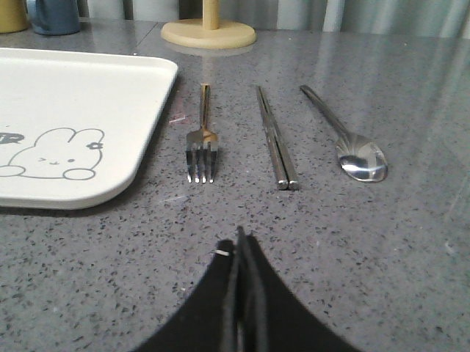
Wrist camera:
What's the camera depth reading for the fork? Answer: about 26.9 cm
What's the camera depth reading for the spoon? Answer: about 27.6 cm
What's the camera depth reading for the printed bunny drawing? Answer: about 26.2 cm
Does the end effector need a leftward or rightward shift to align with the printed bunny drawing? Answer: left
